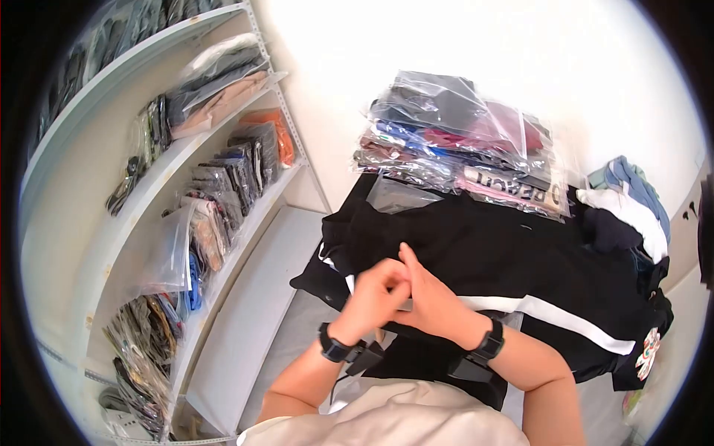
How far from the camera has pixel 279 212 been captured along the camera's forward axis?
1.453 metres

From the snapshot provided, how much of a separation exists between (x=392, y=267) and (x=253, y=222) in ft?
2.218

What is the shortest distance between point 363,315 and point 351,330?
0.090 feet

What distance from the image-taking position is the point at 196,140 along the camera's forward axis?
1.512ft

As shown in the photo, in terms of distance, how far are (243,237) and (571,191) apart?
113.0cm

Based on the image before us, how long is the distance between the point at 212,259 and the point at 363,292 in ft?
2.033

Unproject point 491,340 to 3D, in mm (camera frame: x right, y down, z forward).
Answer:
(172, 153, 261)

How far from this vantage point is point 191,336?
543 millimetres

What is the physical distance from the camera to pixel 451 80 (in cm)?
47.7

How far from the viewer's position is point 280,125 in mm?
844

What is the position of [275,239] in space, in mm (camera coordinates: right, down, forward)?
(-569, 44, 1314)

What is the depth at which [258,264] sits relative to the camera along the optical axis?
4.010 ft

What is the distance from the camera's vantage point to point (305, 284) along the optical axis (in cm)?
50.5

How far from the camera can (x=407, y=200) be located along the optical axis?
0.558 metres

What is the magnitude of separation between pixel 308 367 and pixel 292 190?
3.843ft

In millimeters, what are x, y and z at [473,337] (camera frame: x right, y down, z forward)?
(149, 151, 278)

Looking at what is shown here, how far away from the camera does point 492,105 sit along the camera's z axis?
0.456 meters

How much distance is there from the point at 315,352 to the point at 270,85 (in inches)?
35.55
